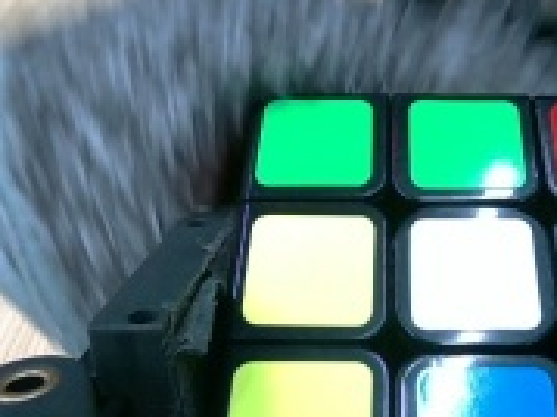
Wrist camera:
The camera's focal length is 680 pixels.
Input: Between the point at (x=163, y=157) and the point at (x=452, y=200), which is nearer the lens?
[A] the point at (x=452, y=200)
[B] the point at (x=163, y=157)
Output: [A] the point at (x=452, y=200)
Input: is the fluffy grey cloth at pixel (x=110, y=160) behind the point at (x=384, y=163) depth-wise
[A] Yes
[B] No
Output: [A] Yes
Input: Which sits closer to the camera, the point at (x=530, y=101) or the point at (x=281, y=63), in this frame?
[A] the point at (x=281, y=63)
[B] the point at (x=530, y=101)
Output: [B] the point at (x=530, y=101)
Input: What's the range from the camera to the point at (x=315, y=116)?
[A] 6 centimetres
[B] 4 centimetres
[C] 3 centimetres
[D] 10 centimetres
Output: [D] 10 centimetres
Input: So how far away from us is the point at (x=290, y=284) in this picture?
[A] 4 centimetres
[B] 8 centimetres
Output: [B] 8 centimetres
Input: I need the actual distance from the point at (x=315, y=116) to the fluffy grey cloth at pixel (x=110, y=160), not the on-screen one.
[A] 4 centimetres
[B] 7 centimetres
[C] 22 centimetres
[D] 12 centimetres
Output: [A] 4 centimetres
